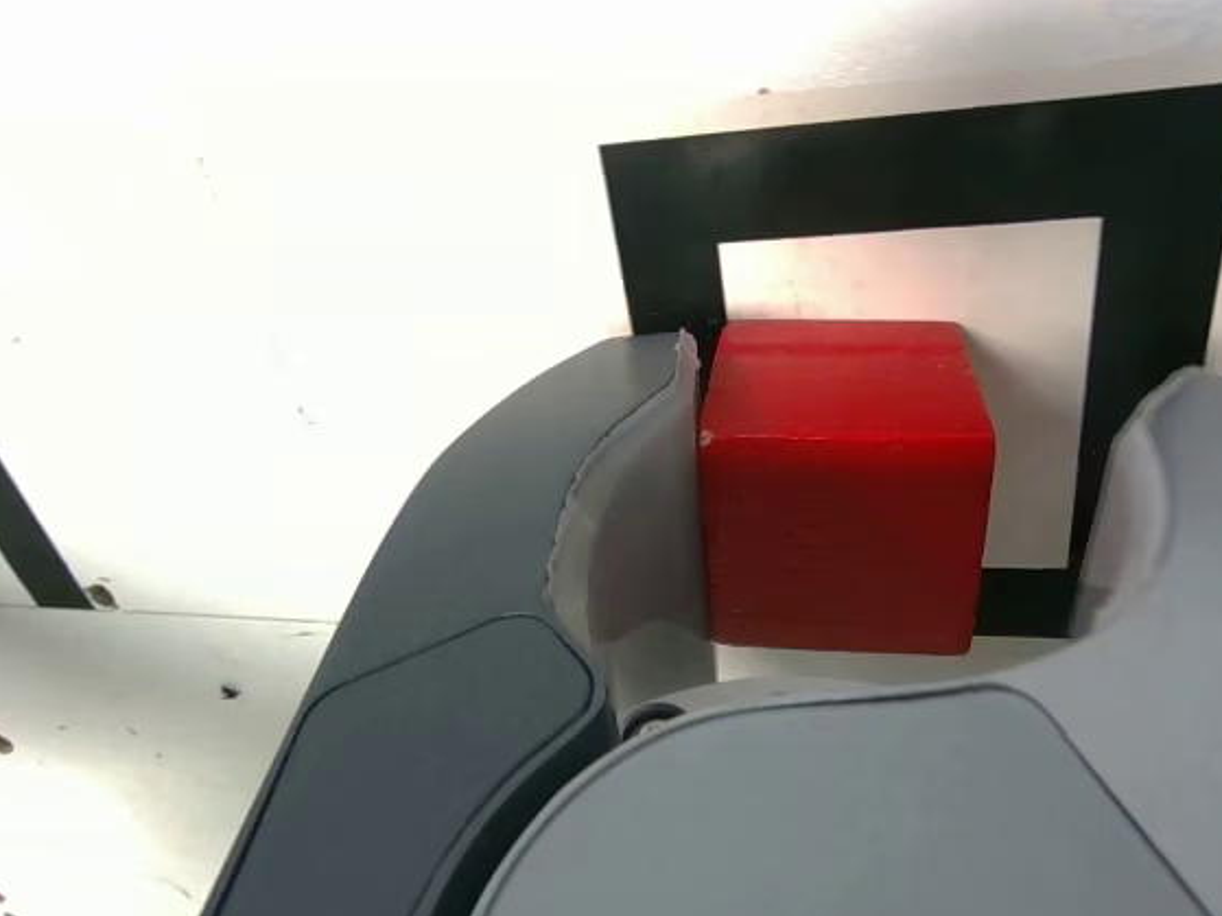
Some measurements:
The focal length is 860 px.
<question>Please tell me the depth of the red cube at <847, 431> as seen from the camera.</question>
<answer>It's 11.6 cm away.</answer>
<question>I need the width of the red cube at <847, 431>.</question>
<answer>Roughly 3.9 cm.</answer>
